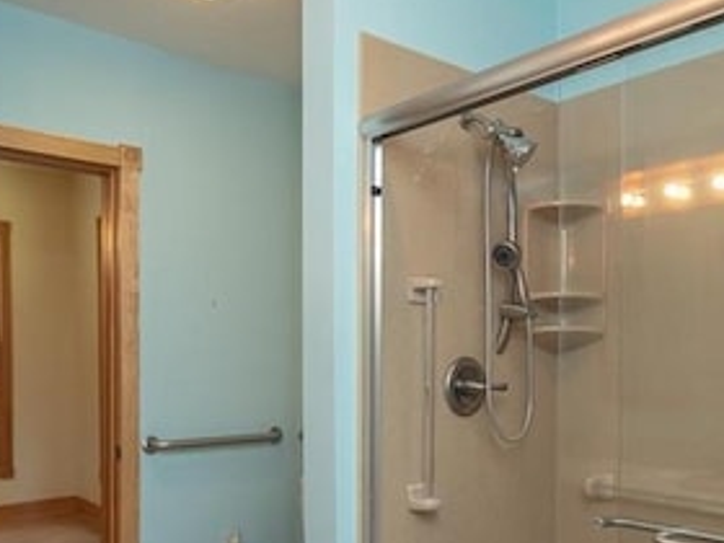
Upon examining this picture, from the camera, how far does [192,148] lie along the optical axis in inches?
118

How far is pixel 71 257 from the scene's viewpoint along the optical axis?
208 inches

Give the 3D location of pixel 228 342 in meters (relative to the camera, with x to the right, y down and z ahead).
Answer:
(-0.58, 0.32, 3.01)

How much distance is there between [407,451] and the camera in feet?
6.36

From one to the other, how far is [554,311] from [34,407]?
14.2ft

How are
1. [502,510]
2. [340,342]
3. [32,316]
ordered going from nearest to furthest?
1. [340,342]
2. [502,510]
3. [32,316]

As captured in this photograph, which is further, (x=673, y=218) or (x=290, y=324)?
(x=290, y=324)

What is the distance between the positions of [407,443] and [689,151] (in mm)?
1147

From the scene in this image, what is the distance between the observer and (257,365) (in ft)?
10.1

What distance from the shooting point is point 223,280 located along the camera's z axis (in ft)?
9.95

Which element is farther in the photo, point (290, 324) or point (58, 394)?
point (58, 394)

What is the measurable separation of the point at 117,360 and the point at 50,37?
122 cm

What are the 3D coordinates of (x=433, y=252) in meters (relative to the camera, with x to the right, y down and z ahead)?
(0.20, -0.04, 2.06)

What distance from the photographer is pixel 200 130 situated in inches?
120

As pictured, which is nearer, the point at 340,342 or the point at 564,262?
the point at 340,342

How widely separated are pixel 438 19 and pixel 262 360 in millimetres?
1611

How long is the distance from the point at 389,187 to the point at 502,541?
1.17 metres

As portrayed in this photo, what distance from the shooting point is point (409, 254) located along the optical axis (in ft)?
6.56

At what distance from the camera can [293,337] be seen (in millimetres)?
3234

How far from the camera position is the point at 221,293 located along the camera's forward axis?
119 inches

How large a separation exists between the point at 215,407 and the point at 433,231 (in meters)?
1.39

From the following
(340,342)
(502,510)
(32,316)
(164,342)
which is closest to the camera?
(340,342)

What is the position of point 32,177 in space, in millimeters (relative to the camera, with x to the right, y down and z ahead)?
(-2472, -675, 5294)
